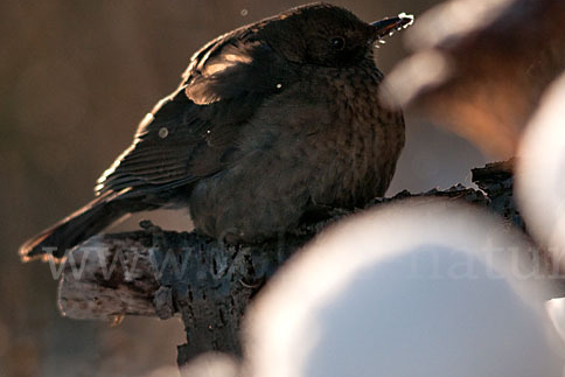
Tell me the distance from the viewpoint to the bird at (257,132).
Somewhere near 75.8 cm.
What's the depth of the weathered log in this frame?
Approximately 69.5 cm.
How far away does the spot at pixel (90,222) sit from the point where this was shot?
81.9 cm from the camera.
i need the depth for the spot at pixel (54,239)
Looks like 81.3 cm.
Let me know the depth of the spot at pixel (206,214).
About 76.8 cm.
Need depth of the spot at pixel (181,283) from the camera.
About 69.3 cm.
